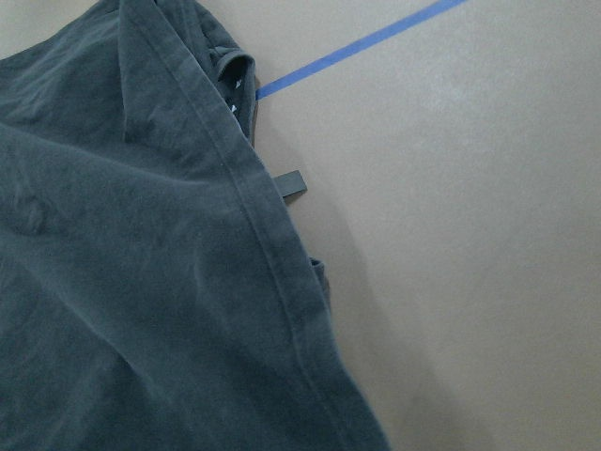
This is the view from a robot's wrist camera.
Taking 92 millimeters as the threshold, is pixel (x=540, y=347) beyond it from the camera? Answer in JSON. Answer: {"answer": true}
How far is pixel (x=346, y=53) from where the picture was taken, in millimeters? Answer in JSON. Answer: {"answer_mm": 304}
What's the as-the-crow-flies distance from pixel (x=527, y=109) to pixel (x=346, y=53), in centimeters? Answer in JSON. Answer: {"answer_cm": 12.5}
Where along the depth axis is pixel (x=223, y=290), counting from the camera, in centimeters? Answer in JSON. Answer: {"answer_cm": 24.2}
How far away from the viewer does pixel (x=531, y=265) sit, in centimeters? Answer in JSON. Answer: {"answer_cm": 21.5}
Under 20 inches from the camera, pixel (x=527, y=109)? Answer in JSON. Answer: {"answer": true}
